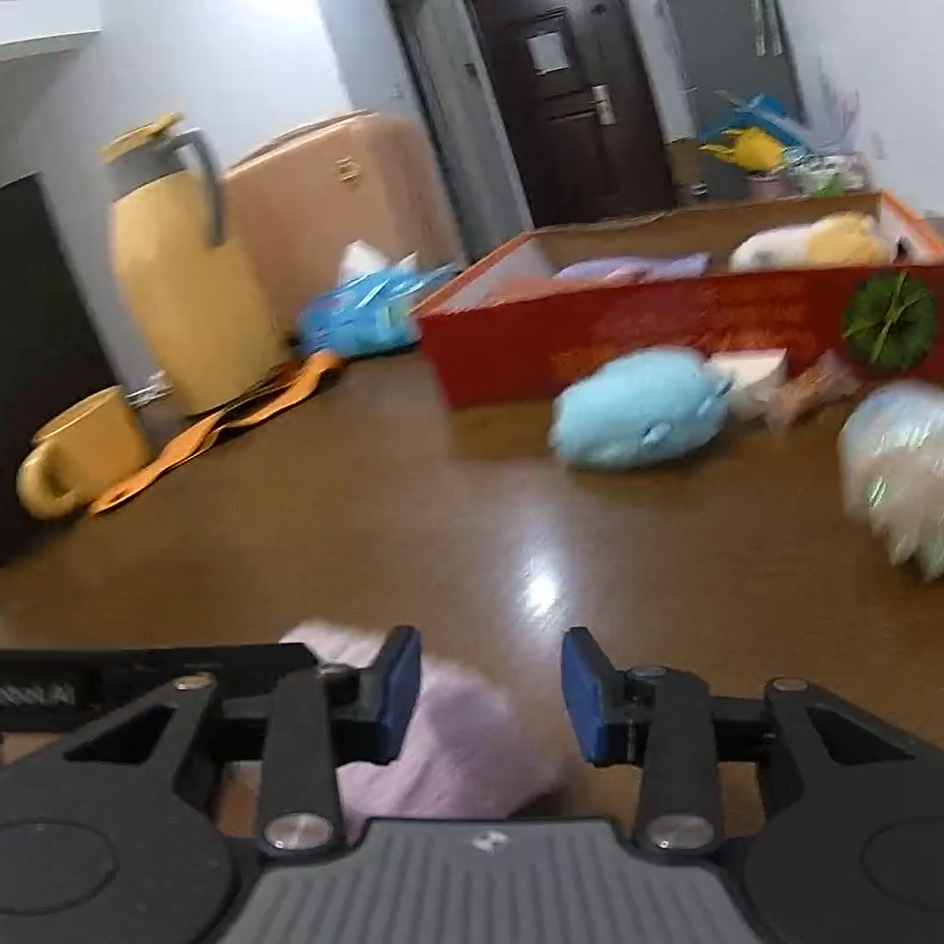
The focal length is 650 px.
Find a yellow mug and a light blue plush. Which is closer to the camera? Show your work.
Yellow mug: at (91, 444), depth ≈ 49.9 cm
Light blue plush: at (648, 408), depth ≈ 29.6 cm
Depths: 29.6 < 49.9
Answer: light blue plush
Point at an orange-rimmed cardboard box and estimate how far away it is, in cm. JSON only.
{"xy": [890, 318], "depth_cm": 28.7}
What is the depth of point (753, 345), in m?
0.33
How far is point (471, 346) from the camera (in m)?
0.40
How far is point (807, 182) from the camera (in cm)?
178.4
